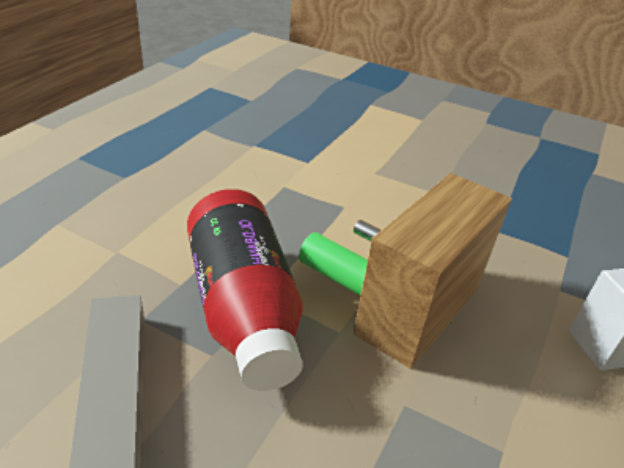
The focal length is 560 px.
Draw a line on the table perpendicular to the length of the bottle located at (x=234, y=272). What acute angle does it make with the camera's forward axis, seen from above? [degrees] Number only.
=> 73
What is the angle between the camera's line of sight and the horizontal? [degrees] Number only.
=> 38
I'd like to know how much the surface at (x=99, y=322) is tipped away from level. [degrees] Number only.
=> 0
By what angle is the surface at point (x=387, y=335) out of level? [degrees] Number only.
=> 90
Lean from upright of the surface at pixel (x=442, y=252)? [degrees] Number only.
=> 90
